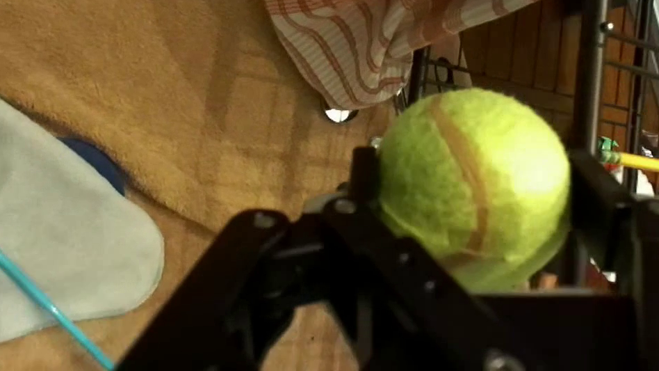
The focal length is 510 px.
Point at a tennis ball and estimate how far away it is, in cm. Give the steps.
Pixel: (473, 157)
Opposite edges: (397, 119), (559, 247)
Apparent size = √((559 - 397)² + (247 - 119)²) = 206 px
Actual size ≈ 5.9 cm
Distance = focal length × actual size / apparent size = 510 × 5.9 / 206 = 14.6 cm
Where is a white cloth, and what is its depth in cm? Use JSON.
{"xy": [78, 236], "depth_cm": 41.1}
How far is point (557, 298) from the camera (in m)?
0.095
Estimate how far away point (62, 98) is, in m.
0.426
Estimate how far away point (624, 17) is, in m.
0.700
